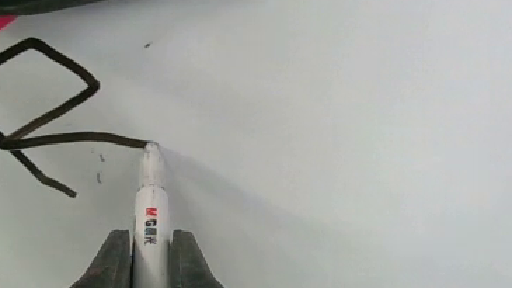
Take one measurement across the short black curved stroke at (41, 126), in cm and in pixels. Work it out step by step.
Real span: about 3.5 cm
Edges: (13, 155), (91, 76)
Apparent span = sqrt((91 - 13)^2 + (155 - 76)^2) = 111 px
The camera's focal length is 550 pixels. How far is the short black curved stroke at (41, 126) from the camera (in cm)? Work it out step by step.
Depth = focal length * real span / apparent span = 550 * 3.5 / 111 = 17.3 cm
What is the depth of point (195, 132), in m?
0.178
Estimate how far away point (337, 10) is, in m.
0.163
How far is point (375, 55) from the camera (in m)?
0.171
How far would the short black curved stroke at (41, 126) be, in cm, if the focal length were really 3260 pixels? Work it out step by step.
Depth = focal length * real span / apparent span = 3260 * 3.5 / 111 = 102.8 cm
